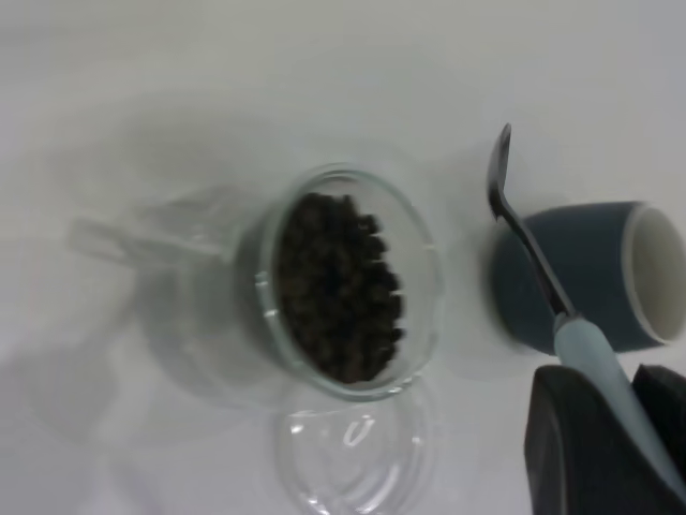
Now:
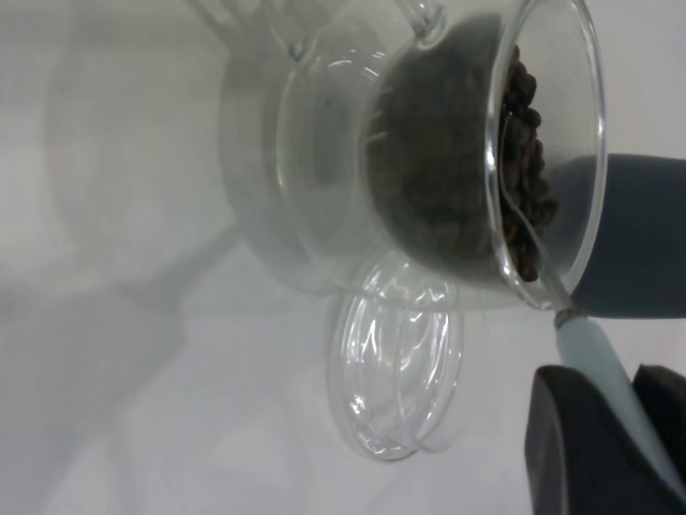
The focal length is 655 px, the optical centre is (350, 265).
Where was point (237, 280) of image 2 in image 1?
[170, 424]
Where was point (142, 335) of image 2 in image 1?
[94, 485]
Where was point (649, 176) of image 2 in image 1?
[580, 225]
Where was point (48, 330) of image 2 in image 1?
[21, 499]
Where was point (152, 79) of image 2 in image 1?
[67, 310]
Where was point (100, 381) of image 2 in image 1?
out of view
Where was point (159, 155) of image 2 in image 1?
[82, 358]
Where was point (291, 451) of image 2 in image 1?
out of view
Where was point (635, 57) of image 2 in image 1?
[611, 82]
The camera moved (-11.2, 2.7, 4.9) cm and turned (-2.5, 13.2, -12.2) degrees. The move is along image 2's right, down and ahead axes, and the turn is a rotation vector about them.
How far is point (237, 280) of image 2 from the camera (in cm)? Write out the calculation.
Match in image 1: (170, 424)
Lens distortion: small
Without the rotation = (170, 424) rotated by (2.5, -13.2, 12.2) degrees = (-34, 346)
Parallax in x = -34 - 237 = -271 px
Pixels from centre = -34 - 350 = -384 px
Depth = (focal length * move right - pixels from centre * move ahead) / parallax = (655 * (-11.2) - (-384) * 4.9) / (-271) = (-7336 - (-1881.6)) / (-271) = -5454.4 / (-271) = 20.1 cm
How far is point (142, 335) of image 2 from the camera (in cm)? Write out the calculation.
Match in image 1: (94, 485)
Lens distortion: small
Without the rotation = (94, 485) rotated by (2.5, -13.2, 12.2) degrees = (-141, 398)
Parallax in x = -141 - 142 = -283 px
Pixels from centre = -141 - 350 = -491 px
Depth = (focal length * move right - pixels from centre * move ahead) / parallax = (655 * (-11.2) - (-491) * 4.9) / (-283) = (-7336 - (-2405.9)) / (-283) = -4930.1 / (-283) = 17.4 cm
